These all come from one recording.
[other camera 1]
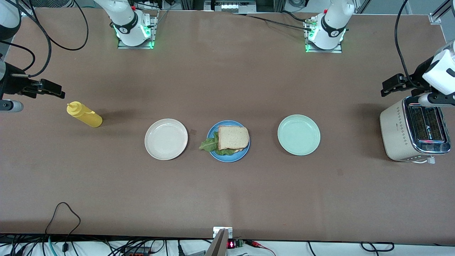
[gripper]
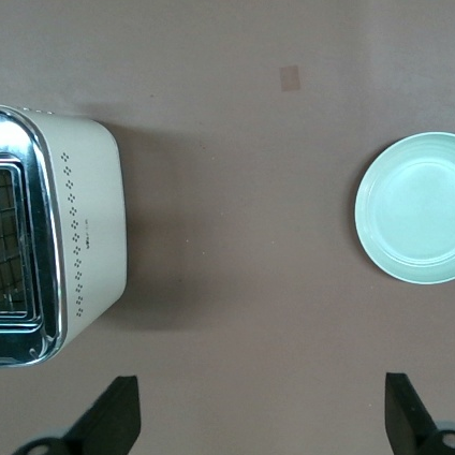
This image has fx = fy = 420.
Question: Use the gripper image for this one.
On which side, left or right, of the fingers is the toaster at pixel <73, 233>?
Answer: Left.

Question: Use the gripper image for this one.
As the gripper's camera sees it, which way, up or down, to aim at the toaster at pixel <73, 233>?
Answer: Up.

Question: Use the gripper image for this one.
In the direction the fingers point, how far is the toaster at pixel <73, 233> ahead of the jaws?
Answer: Around 24.4 centimeters.

